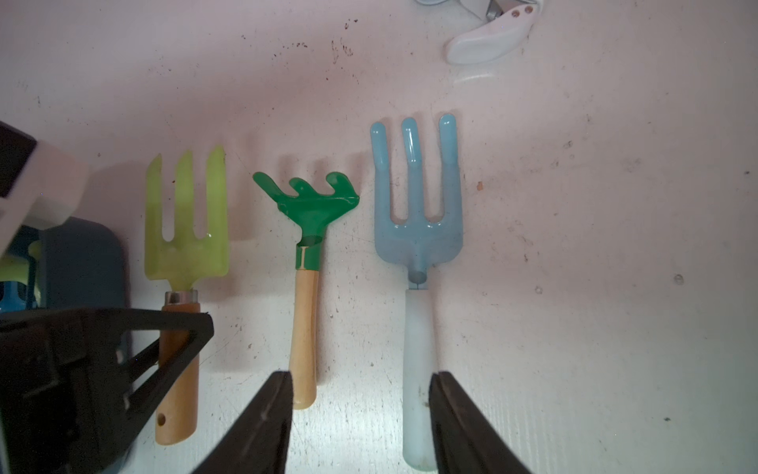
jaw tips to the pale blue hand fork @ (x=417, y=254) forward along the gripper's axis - 10 cm
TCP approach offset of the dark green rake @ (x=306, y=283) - 10 cm
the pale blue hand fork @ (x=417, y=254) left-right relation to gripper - right
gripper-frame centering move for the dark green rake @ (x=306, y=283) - left by 5 cm and down by 3 cm
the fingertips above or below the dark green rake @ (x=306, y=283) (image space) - below
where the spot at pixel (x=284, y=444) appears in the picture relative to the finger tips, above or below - below
